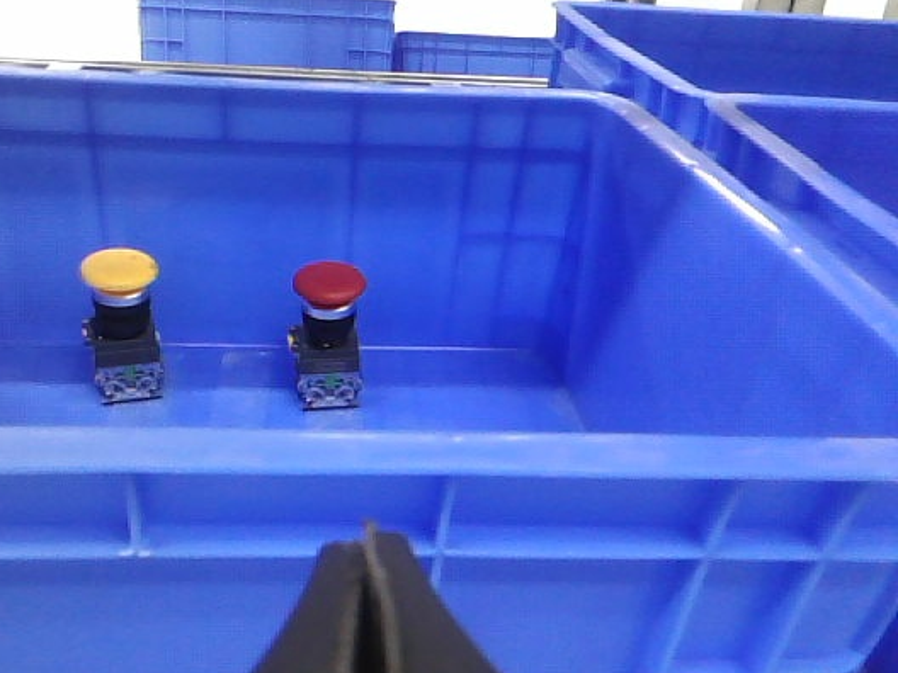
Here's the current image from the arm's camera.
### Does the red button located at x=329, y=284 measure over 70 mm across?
nope

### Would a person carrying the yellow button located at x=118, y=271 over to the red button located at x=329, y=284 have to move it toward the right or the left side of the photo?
right

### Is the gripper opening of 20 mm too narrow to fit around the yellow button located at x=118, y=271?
yep

